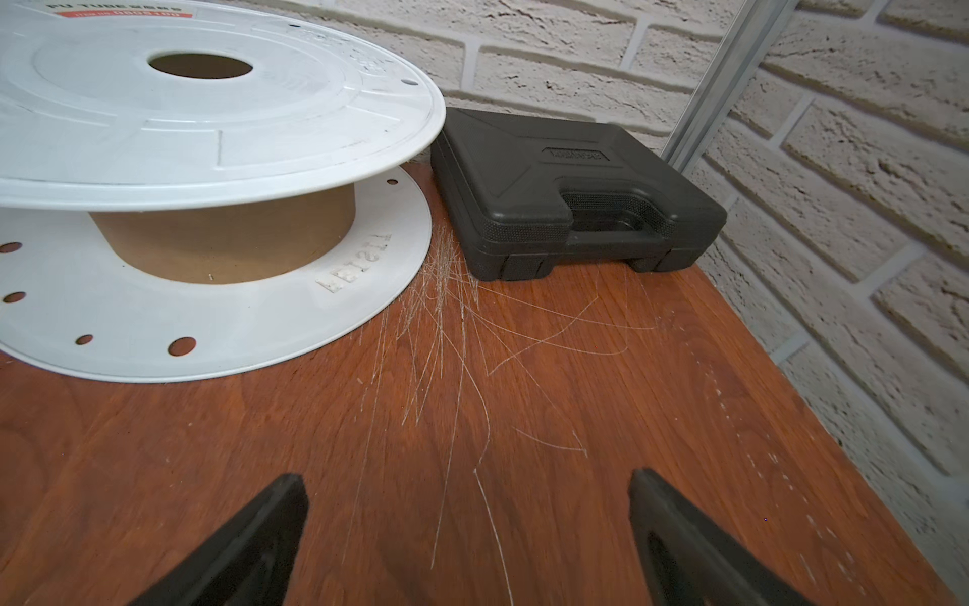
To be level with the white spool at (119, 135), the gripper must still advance 9 centimetres.
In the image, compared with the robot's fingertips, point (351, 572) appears lower.
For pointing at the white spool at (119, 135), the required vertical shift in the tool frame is up.
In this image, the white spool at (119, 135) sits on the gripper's left.
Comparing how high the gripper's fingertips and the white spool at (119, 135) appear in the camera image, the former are lower.
